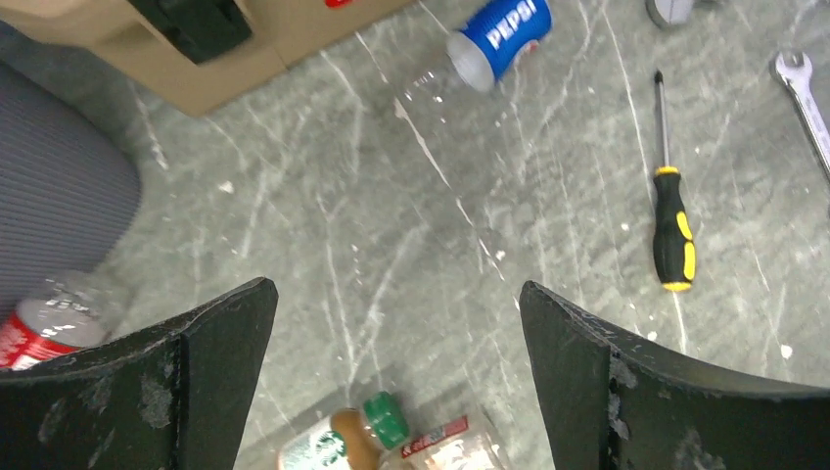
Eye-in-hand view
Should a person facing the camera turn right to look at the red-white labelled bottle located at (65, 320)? Yes
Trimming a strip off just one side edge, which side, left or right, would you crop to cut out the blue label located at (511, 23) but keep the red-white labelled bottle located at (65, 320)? Right
